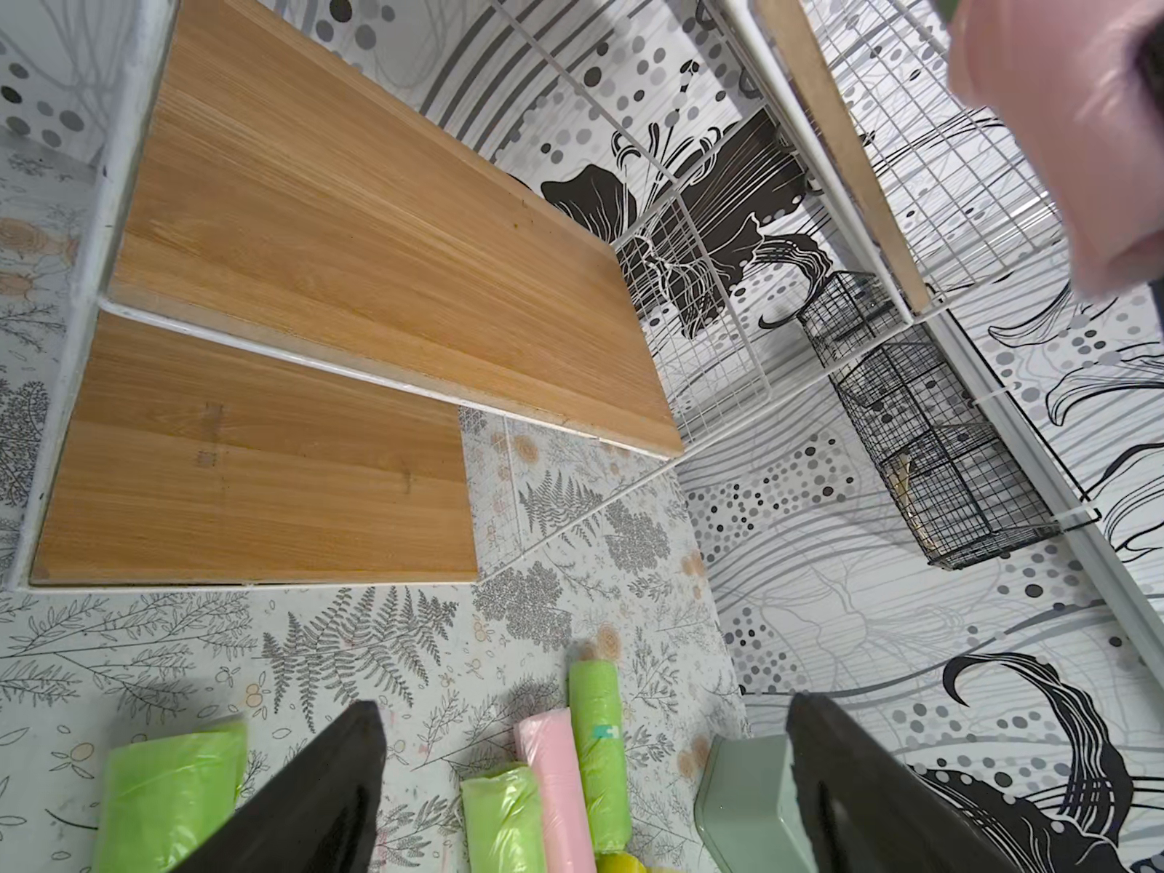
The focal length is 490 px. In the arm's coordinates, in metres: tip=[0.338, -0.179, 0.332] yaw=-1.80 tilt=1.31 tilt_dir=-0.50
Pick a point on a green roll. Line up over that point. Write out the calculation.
Green roll: at (503, 807)
Where the gripper would land: (159, 843)
Gap right in the image ≈ 0.192 m
Gap up in the image ≈ 0.026 m
Image right, in the arm's axes = (cos(yaw), sin(yaw)) = (cos(-1.80), sin(-1.80)) = (-0.227, -0.974)
Image up, in the arm's axes = (-sin(yaw), cos(yaw)) = (0.974, -0.227)
Move = gap right × image right + gap up × image up = 0.192 × (-0.227, -0.974) + 0.026 × (0.974, -0.227) = (-0.018, -0.193) m
New position = tip + move = (0.338, -0.179) + (-0.018, -0.193) = (0.320, -0.372) m
Distance to move = √((-0.018)² + (-0.193)²) = 0.194 m
Lined up already (within 0.02 m)? 0.194 ≥ 0.02, so no
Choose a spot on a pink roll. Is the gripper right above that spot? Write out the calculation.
Pink roll: at (546, 750)
Where the gripper would land: (159, 843)
Gap right in the image ≈ 0.237 m
Gap up in the image ≈ 0.068 m
Image right, in the arm's axes = (cos(yaw), sin(yaw)) = (cos(-1.80), sin(-1.80)) = (-0.227, -0.974)
Image up, in the arm's axes = (-sin(yaw), cos(yaw)) = (0.974, -0.227)
Move = gap right × image right + gap up × image up = 0.237 × (-0.227, -0.974) + 0.068 × (0.974, -0.227) = (0.012, -0.246) m
New position = tip + move = (0.338, -0.179) + (0.012, -0.246) = (0.350, -0.425) m
Distance to move = √(0.012² + (-0.246)²) = 0.246 m
Lined up (within 0.02 m)? 0.246 ≥ 0.02, so no
